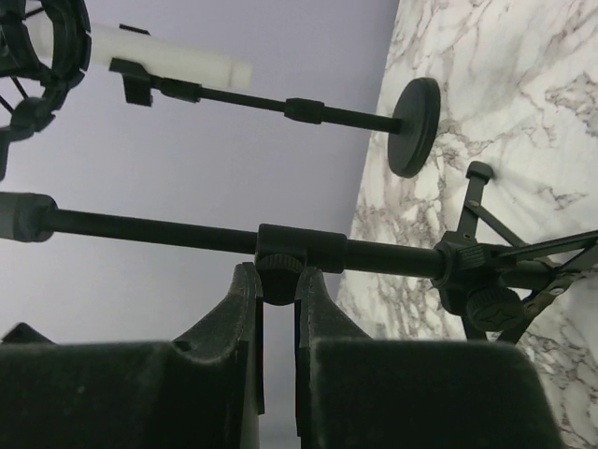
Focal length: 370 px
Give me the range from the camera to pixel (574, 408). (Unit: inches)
Its depth is about 6.8 inches.
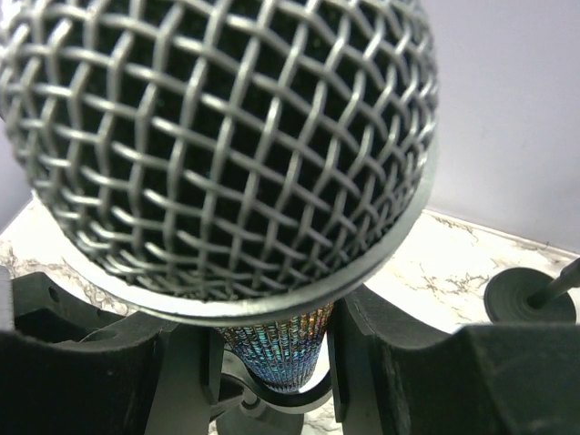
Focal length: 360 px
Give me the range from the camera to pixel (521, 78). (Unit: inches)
Its depth is about 13.9 inches.
